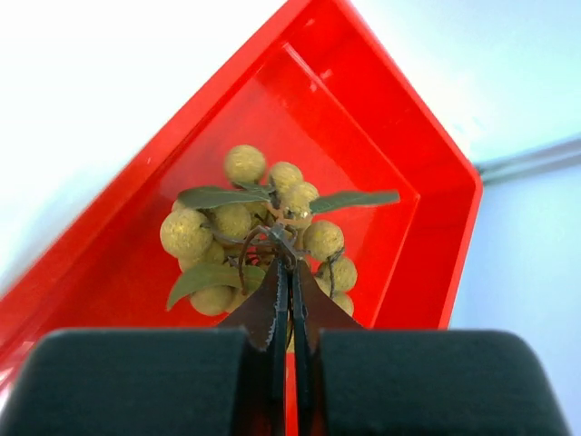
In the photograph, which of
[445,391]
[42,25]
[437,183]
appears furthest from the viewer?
[437,183]

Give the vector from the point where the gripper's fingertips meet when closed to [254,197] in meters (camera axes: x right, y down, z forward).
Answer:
(-0.018, -0.032, 0.030)

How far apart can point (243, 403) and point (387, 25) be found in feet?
1.602

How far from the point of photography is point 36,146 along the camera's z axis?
232 millimetres

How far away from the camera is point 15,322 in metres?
0.152

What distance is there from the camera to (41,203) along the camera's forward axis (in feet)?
0.748

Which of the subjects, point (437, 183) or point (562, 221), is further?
point (562, 221)

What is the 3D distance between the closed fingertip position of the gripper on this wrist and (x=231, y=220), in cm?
4.9

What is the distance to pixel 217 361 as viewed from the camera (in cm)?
3.3

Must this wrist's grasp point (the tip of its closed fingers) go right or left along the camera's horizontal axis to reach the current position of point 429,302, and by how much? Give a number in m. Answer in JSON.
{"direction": "right", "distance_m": 0.134}

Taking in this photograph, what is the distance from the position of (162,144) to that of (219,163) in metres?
0.101

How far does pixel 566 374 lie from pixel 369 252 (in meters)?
0.267

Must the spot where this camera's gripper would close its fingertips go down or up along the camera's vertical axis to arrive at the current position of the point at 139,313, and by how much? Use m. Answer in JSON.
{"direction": "down", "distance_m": 0.045}

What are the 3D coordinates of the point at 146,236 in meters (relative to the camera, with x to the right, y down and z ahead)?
(-0.108, 0.011, 0.259)

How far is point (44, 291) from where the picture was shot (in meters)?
0.160

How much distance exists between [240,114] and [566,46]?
14.86 inches

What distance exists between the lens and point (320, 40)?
352 millimetres

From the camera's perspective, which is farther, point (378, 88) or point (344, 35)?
point (378, 88)

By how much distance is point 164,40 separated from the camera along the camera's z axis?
0.297m

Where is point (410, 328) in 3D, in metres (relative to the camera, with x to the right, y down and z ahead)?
(0.112, 0.102, 0.341)

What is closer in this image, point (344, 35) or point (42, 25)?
point (42, 25)

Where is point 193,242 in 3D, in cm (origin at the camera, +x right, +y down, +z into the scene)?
(-4.9, 1.0, 17.4)

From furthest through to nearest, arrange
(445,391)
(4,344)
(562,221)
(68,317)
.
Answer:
(562,221), (68,317), (4,344), (445,391)

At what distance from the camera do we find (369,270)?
38.6 cm

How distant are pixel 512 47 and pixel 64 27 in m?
0.458

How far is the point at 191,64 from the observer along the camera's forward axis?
0.307m

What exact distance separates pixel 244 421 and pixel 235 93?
318mm
